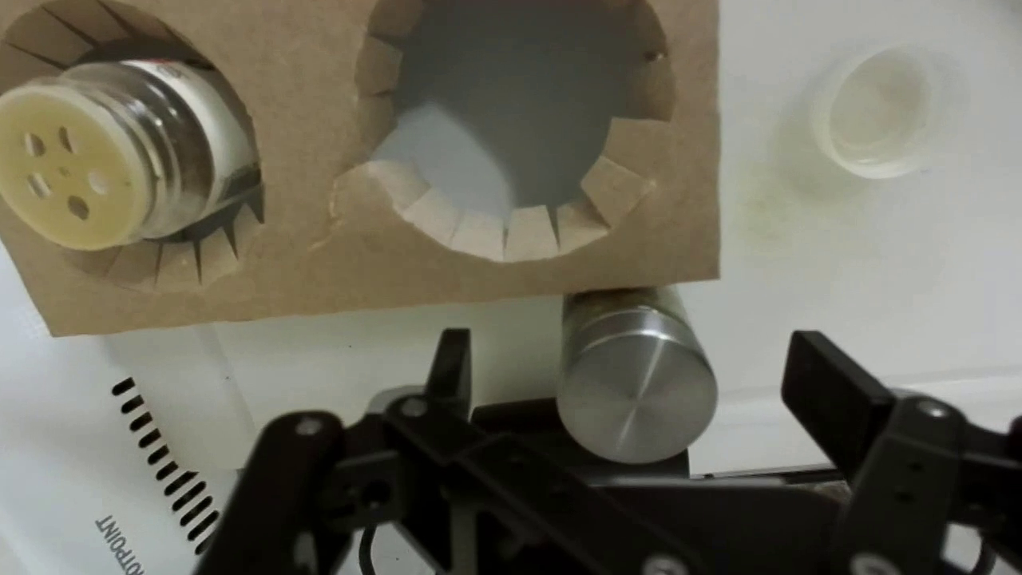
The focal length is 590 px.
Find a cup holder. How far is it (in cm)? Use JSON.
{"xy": [306, 160], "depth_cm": 16.1}
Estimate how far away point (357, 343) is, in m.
0.274
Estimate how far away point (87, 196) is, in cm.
13.9
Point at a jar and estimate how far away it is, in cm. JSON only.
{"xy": [71, 168], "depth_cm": 13.7}
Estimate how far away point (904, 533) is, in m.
0.075
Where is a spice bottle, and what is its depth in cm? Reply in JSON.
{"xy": [638, 390], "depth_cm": 16.3}
